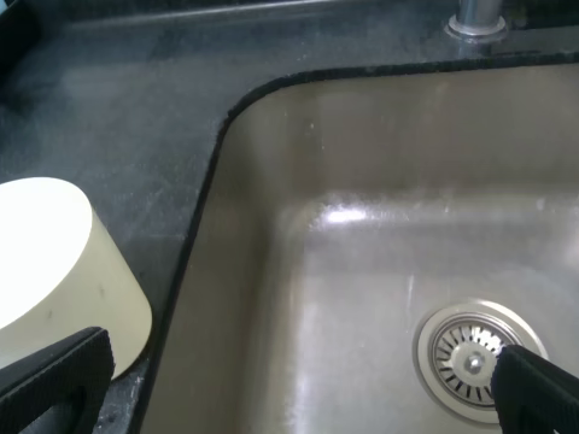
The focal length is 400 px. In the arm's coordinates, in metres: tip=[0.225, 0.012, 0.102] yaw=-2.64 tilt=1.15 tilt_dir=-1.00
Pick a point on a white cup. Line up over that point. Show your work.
White cup: pixel (27, 279)
Spot straight below the gripper: (332, 420)
Error right in the picture ≈ -0.102 m
Error up in the picture ≈ 0.030 m
Picture right, in the arm's axes = (cos(yaw), sin(yaw)) = (cos(-2.64), sin(-2.64)) = (-0.877, -0.481)
Picture up, in the arm's axes = (-sin(yaw), cos(yaw)) = (0.481, -0.877)
Move = error right × picture right + error up × picture up = -0.102 × (-0.877, -0.481) + 0.030 × (0.481, -0.877) = (0.104, 0.023) m
Goal = tip + move = (0.225, 0.012) + (0.104, 0.023) = (0.329, 0.035) m
Length of the move = √(0.104² + 0.023²) = 0.107 m
Lined up already (within 0.02 m)? 0.107 ≥ 0.02, so no
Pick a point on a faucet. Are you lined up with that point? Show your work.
Faucet: pixel (477, 25)
Spot straight below the gripper: (332, 420)
Error right in the picture ≈ 0.139 m
Error up in the picture ≈ 0.330 m
Picture right, in the arm's axes = (cos(yaw), sin(yaw)) = (cos(-2.64), sin(-2.64)) = (-0.877, -0.481)
Picture up, in the arm's axes = (-sin(yaw), cos(yaw)) = (0.481, -0.877)
Move = error right × picture right + error up × picture up = 0.139 × (-0.877, -0.481) + 0.330 × (0.481, -0.877) = (0.037, -0.356) m
Goal = tip + move = (0.225, 0.012) + (0.037, -0.356) = (0.262, -0.344) m
Length of the move = √(0.037² + (-0.356)²) = 0.358 m
Lined up (within 0.02 m)? 0.358 ≥ 0.02, so no
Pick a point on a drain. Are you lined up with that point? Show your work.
Drain: pixel (466, 333)
Spot straight below the gripper: (332, 420)
Error right in the picture ≈ 0.118 m
Error up in the picture ≈ 0.114 m
Picture right, in the arm's axes = (cos(yaw), sin(yaw)) = (cos(-2.64), sin(-2.64)) = (-0.877, -0.481)
Picture up, in the arm's axes = (-sin(yaw), cos(yaw)) = (0.481, -0.877)
Move = error right × picture right + error up × picture up = 0.118 × (-0.877, -0.481) + 0.114 × (0.481, -0.877) = (-0.049, -0.157) m
Goal = tip + move = (0.225, 0.012) + (-0.049, -0.157) = (0.176, -0.145) m
Length of the move = √((-0.049)² + (-0.157)²) = 0.164 m
Lined up (within 0.02 m)? 0.164 ≥ 0.02, so no
